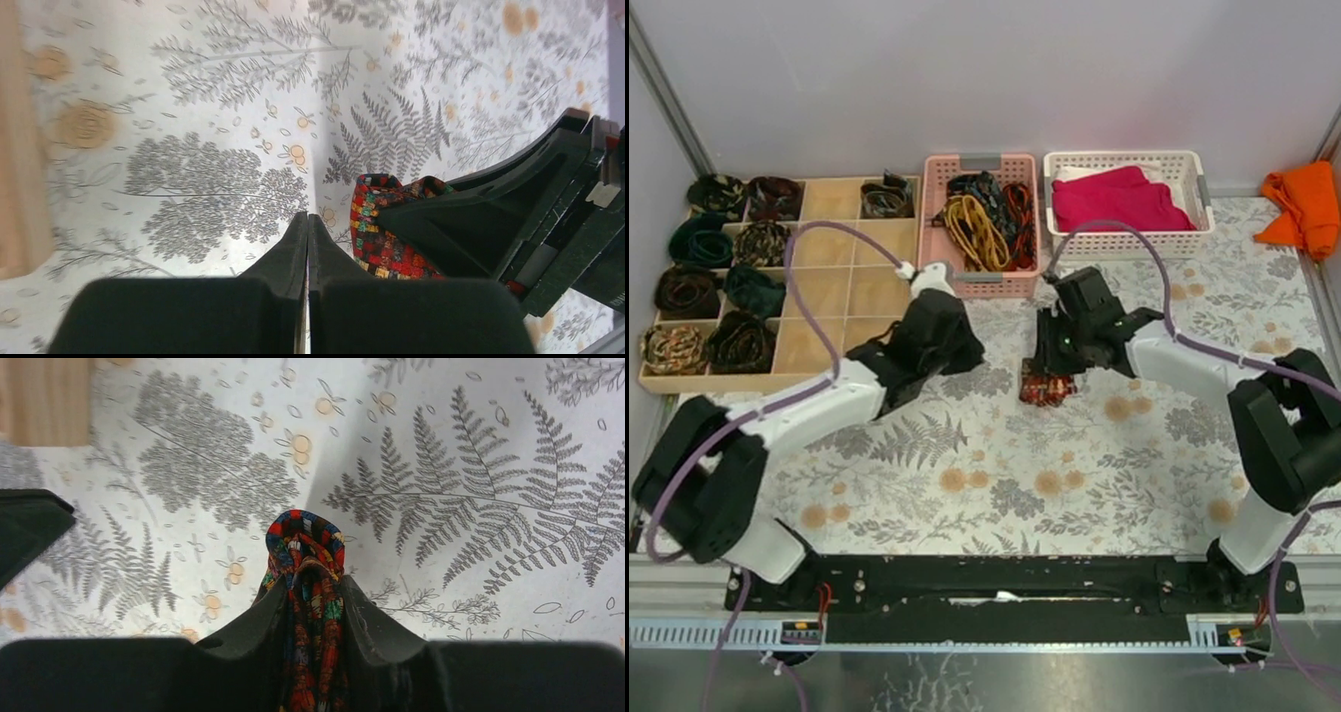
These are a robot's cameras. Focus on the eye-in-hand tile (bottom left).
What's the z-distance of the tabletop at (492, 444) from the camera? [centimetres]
Approximately 15.8 cm.
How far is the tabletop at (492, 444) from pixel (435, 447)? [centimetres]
2.6 cm or so.
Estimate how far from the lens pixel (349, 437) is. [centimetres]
Close to 18.1 cm.
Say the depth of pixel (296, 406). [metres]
That's 0.188 m.
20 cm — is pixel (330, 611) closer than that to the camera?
Yes.
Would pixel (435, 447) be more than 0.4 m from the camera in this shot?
No.
